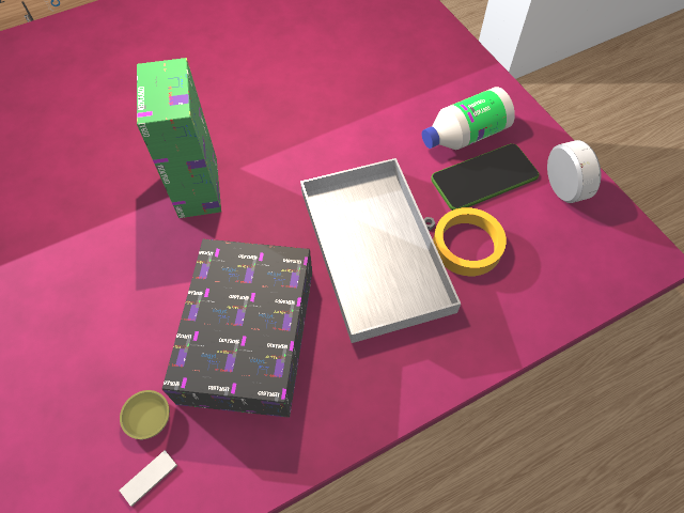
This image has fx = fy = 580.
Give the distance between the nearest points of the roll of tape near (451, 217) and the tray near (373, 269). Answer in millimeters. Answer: 5 mm
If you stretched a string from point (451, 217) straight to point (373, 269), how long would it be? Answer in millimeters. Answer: 134 mm
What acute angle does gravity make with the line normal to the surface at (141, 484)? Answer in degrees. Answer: 0 deg
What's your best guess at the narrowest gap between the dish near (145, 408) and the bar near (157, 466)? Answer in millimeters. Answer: 20 mm
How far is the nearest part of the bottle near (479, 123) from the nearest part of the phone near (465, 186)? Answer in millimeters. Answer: 20 mm
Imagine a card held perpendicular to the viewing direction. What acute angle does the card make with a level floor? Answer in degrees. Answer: 30 deg
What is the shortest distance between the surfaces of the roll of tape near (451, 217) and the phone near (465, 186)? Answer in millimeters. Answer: 10 mm
